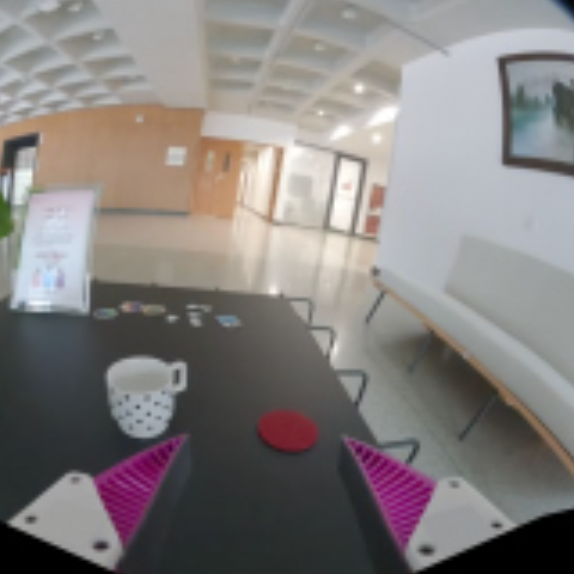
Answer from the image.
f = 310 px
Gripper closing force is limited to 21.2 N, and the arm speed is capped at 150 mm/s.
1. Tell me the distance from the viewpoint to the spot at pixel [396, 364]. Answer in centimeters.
160.5 centimeters
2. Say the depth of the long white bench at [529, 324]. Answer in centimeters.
131.8 centimeters
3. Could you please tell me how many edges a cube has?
A cube has twelve edges.
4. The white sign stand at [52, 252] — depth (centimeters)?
62.8 centimeters
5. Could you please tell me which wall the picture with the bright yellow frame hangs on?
The framed picture on the right-hand wall has a dark brown frame, not a bright yellow one.
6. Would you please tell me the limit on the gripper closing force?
21.2 N
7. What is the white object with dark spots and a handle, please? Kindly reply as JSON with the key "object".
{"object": "mug"}
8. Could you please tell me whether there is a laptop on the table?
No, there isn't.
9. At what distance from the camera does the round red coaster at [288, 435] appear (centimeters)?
41.2 centimeters
